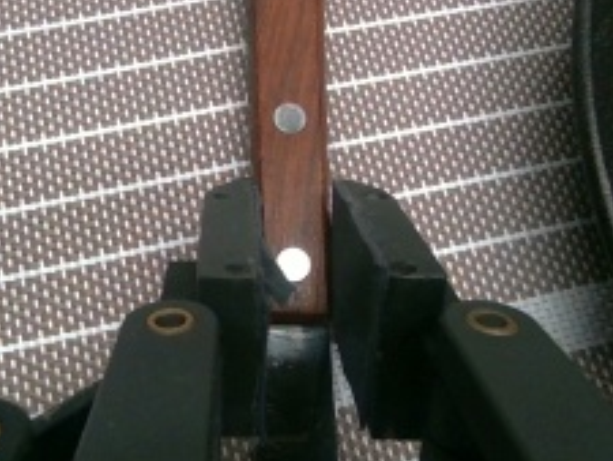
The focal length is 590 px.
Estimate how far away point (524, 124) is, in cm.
12.2
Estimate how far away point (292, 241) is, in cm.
9.4
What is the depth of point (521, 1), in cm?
13.0
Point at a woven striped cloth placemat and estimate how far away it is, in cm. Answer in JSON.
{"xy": [55, 6], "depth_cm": 12.6}
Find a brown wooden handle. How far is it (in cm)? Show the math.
Pixel: (287, 66)
Opposite edges: (254, 109), (325, 107)
Size in the image = sqrt((325 - 254)^2 + (109 - 107)^2) = 71 px
Actual size: about 1.2 cm
Depth = focal length * actual size / size in the image = 590 * 1.2 / 71 = 10.0 cm
